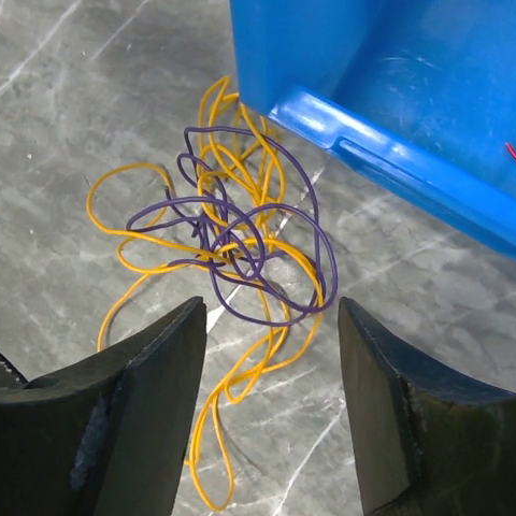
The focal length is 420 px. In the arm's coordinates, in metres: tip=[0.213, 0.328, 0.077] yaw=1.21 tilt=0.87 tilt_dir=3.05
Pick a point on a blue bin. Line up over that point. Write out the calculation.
Blue bin: pixel (415, 90)
Spot straight below the gripper: (310, 289)
Error right in the picture: about 0.047 m
Error up in the picture: about 0.088 m
Picture right, in the arm's axes = (cos(yaw), sin(yaw)) = (cos(1.21), sin(1.21)) = (0.353, 0.936)
Picture up, in the arm's axes = (-sin(yaw), cos(yaw)) = (-0.936, 0.353)
Move = error right * picture right + error up * picture up = 0.047 * (0.353, 0.936) + 0.088 * (-0.936, 0.353) = (-0.066, 0.075) m
New position = tip + move = (0.213, 0.328) + (-0.066, 0.075) = (0.147, 0.403) m
Length of the move = sqrt((-0.066)^2 + 0.075^2) = 0.100 m
Lined up before moving (within 0.02 m)? 0.100 >= 0.02, so no
